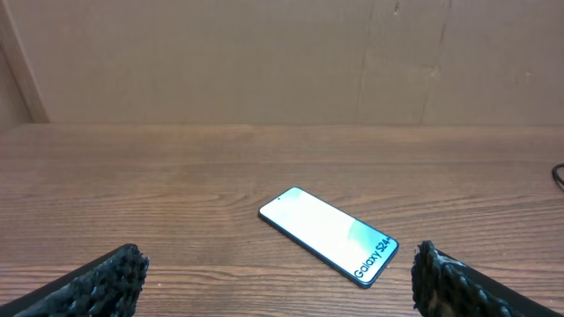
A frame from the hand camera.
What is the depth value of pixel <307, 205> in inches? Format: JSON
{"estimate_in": 15}
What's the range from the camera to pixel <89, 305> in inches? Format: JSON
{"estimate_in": 3}
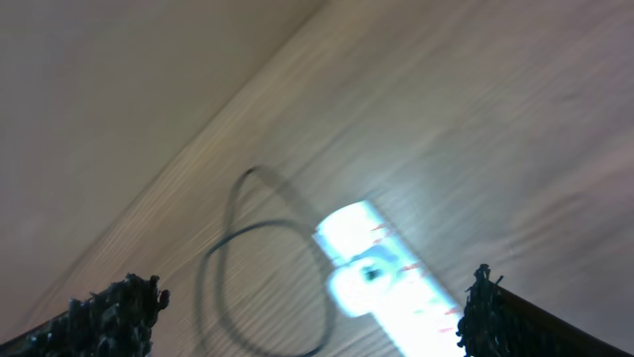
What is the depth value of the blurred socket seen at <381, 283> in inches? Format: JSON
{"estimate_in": 12}
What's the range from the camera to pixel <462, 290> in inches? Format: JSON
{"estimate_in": 13}
